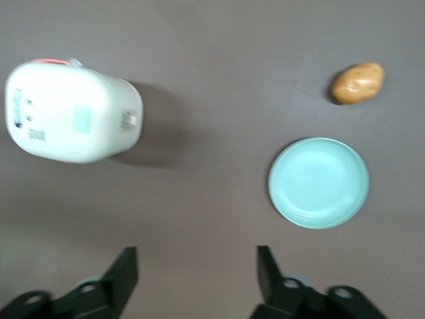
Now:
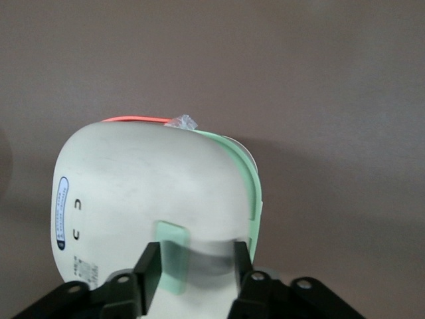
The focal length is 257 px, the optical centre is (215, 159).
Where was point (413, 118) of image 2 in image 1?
[239, 69]
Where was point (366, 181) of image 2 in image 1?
[213, 110]
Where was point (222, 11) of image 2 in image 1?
out of view
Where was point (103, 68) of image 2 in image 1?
[44, 28]
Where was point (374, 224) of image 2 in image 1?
[218, 138]
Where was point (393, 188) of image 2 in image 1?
[228, 114]
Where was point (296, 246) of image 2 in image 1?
[172, 152]
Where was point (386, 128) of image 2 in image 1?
[223, 75]
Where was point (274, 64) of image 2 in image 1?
[156, 30]
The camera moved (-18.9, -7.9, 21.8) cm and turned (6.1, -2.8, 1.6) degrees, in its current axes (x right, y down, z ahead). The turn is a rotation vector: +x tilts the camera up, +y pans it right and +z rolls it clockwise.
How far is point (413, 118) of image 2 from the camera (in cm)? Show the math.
In image 1: (239, 69)
Lens distortion: small
With the camera's turn undone = (239, 69) rotated by (-6.1, 2.8, -1.6) degrees = (249, 98)
Disparity in x = 249 − 413 = -164 px
Pixels from centre = 249 − 215 = 34 px
Depth = (focal length × move right − pixels from centre × move ahead) ÷ disparity = (257 × (-18.9) − 34 × 21.8) ÷ (-164) = (-4857.3 − 741.2) ÷ (-164) = -5598.5 ÷ (-164) = 34.1 cm
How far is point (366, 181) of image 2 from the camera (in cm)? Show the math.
In image 1: (213, 110)
Lens distortion: small
With the camera's turn undone = (213, 110) rotated by (-6.1, 2.8, -1.6) degrees = (225, 138)
Disparity in x = 225 − 366 = -141 px
Pixels from centre = 225 − 215 = 10 px
Depth = (focal length × move right − pixels from centre × move ahead) ÷ disparity = (257 × (-18.9) − 10 × 21.8) ÷ (-141) = (-4857.3 − 218) ÷ (-141) = -5075.3 ÷ (-141) = 36.0 cm
